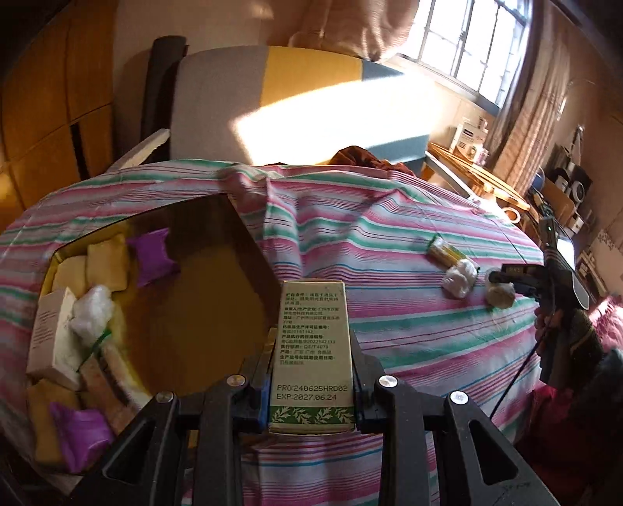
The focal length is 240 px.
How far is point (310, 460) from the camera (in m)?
0.15
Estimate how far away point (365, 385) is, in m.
0.08
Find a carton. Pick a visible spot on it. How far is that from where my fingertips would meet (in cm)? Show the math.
Where the fingertips would meet: at (309, 334), depth ≈ 13.1 cm
Carton: at (312, 350), depth ≈ 9.4 cm
Forward = object depth - fingertip depth = 9.4 - 13.1 = -3.7 cm
Right of the fingertips ≈ 0.2 cm
Down from the fingertips ≈ -0.3 cm
Total distance = √(forward² + right² + down²) = √((-3.7)² + 0.2² + (-0.3)²) = 3.7 cm
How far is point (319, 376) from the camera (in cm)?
8.5
